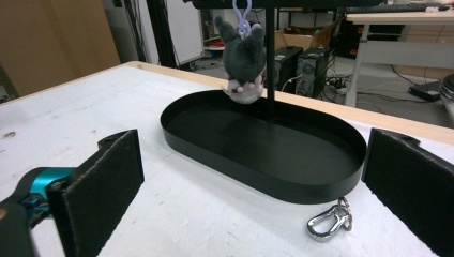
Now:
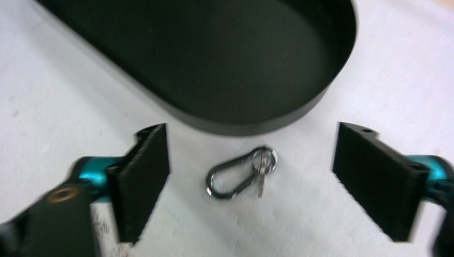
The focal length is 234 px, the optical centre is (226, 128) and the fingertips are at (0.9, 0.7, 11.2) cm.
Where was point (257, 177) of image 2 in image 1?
[341, 223]
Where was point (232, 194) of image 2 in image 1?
[329, 235]
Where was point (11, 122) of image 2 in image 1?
[159, 208]
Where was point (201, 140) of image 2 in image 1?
[294, 208]
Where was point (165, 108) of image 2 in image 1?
[264, 192]
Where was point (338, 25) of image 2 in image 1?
[352, 143]
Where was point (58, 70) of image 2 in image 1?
[186, 177]
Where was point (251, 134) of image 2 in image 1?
[325, 201]
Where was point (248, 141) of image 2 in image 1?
[325, 205]
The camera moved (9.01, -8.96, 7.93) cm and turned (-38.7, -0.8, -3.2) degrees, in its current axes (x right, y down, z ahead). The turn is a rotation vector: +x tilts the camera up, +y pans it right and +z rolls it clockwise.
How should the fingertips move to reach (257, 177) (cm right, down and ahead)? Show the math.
Same point in image 1: (341, 223)
Lens distortion: small
Without the rotation = (341, 223) rotated by (38.7, 0.8, 3.2) degrees = (339, 65)
Parallax in y = 65 - 177 = -112 px
Pixels from centre = 65 - 128 = -63 px
Depth = (focal length × move down - pixels from centre × move ahead) / parallax = (234 × (-8.96) - (-63) × 7.93) / (-112) = (-2096.64 - (-499.59)) / (-112) = -1597.05 / (-112) = 14.3 cm
Right of the camera = (x - centre x) × depth / focal length = (257 - 226) × 14.3 / 234 = 1.9 cm
Down from the camera = (y - centre y) × depth / focal length = (177 - 128) × 14.3 / 234 = 3.0 cm
From the fingertips = (right, down, depth) - fingertips = (1.9, 3.0, 14.3) - (0.9, 0.7, 11.2) = (1.0, 2.3, 3.1) cm
Is that point where the fingertips would close? no
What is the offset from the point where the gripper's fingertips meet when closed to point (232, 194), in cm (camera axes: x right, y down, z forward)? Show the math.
Same point in image 1: (329, 235)
Lens distortion: small
Without the rotation = (329, 235) rotated by (38.7, 0.8, 3.2) degrees = (324, 75)
Parallax in y = 75 - 194 = -119 px
Pixels from centre = 75 - 128 = -53 px
Depth = (focal length × move down - pixels from centre × move ahead) / parallax = (234 × (-8.96) - (-53) × 7.93) / (-119) = (-2096.64 - (-420.29)) / (-119) = -1676.35 / (-119) = 14.1 cm
Right of the camera = (x - centre x) × depth / focal length = (232 - 226) × 14.1 / 234 = 0.4 cm
Down from the camera = (y - centre y) × depth / focal length = (194 - 128) × 14.1 / 234 = 4.0 cm
From the fingertips = (right, down, depth) - fingertips = (0.4, 4.0, 14.1) - (0.9, 0.7, 11.2) = (-0.5, 3.3, 2.9) cm
Is that point where the fingertips would close? no
